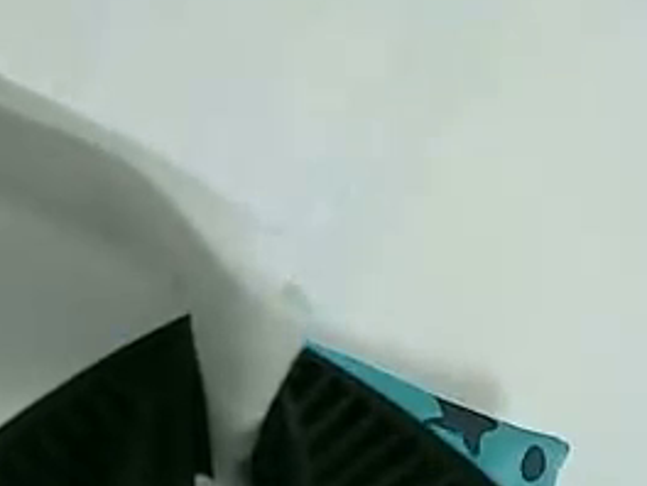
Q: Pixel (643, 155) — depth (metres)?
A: 0.41 metres
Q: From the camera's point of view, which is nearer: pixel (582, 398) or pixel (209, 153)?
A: pixel (209, 153)
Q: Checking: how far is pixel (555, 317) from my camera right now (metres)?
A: 0.39 metres
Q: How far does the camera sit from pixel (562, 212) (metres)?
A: 0.39 metres
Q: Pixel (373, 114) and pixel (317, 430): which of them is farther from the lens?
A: pixel (373, 114)
